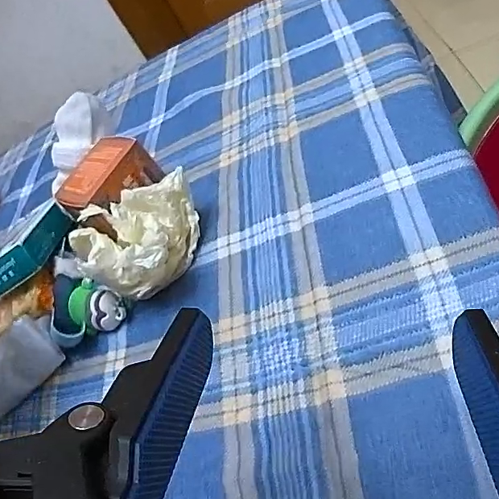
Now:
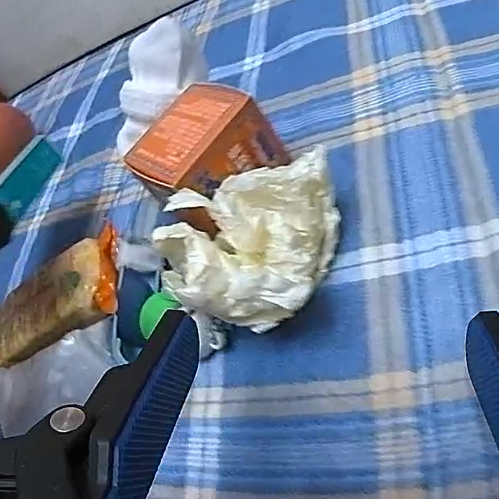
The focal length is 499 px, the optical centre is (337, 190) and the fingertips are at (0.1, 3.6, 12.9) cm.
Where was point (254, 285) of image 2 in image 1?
[130, 256]
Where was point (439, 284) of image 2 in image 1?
[265, 253]
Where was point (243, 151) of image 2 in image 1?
[134, 180]
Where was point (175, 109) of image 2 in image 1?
[88, 157]
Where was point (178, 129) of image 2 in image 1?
[89, 170]
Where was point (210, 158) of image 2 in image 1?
[110, 186]
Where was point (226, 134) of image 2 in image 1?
[120, 168]
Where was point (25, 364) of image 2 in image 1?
out of view
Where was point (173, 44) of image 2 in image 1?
[85, 111]
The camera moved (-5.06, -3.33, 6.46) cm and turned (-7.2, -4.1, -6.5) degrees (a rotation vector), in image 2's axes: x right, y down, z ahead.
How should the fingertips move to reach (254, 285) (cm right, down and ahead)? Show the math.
Same point in image 1: (130, 256)
Lens distortion: large, but it mostly cancels out here
With the camera's turn undone = (130, 256) rotated by (7.2, 4.1, 6.5) degrees = (169, 171)
Shift in y = 171 - 285 = -114 px
Pixels from centre = 171 - 190 = -19 px
Depth = (focal length · move down - pixels from centre · move ahead) / shift = (499 · (-3.33) - (-19) · 6.46) / (-114) = (-1661.67 - (-122.74)) / (-114) = -1538.93 / (-114) = 13.5 cm
Right of the camera = (x - centre x) · depth / focal length = (254 - 337) · 13.5 / 499 = -2.2 cm
Down from the camera = (y - centre y) · depth / focal length = (285 - 190) · 13.5 / 499 = 2.6 cm
From the fingertips = (right, down, depth) - fingertips = (-2.2, 2.6, 13.5) - (0.1, 3.6, 12.9) = (-2.3, -1.0, 0.6) cm
Is that point where the fingertips would close? maybe
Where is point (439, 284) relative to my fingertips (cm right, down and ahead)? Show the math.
Same point in image 1: (265, 253)
Lens distortion: small
With the camera's turn undone = (265, 253) rotated by (7.2, 4.1, 6.5) degrees = (298, 183)
Shift in x = 298 - 439 = -141 px
Pixels from centre = 298 - 337 = -39 px
Depth = (focal length · move right - pixels from centre · move ahead) / shift = (499 · (-5.06) - (-39) · 6.46) / (-141) = (-2524.94 - (-251.94)) / (-141) = -2273 / (-141) = 16.1 cm
Right of the camera = (x - centre x) · depth / focal length = (439 - 337) · 16.1 / 499 = 3.3 cm
Down from the camera = (y - centre y) · depth / focal length = (284 - 190) · 16.1 / 499 = 3.0 cm
From the fingertips = (right, down, depth) - fingertips = (3.3, 3.0, 16.1) - (0.1, 3.6, 12.9) = (3.2, -0.6, 3.2) cm
Is that point where the fingertips would close? no
